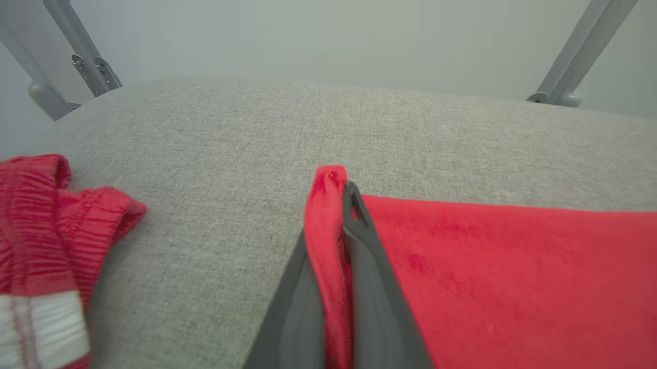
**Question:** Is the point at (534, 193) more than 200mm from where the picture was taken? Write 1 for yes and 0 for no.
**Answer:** 0

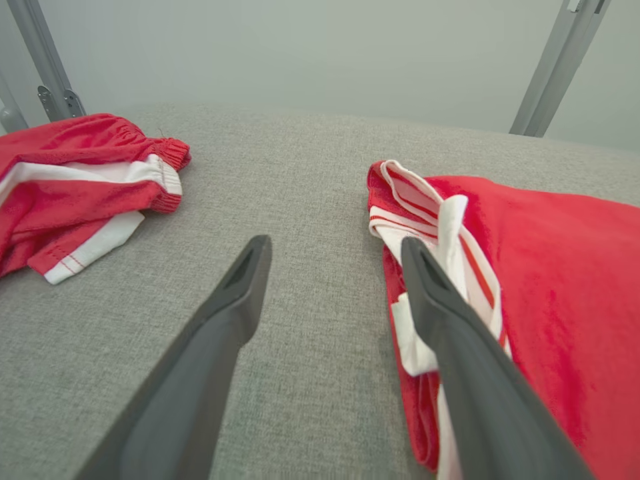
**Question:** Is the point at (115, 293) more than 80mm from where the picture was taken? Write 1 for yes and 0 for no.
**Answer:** 1

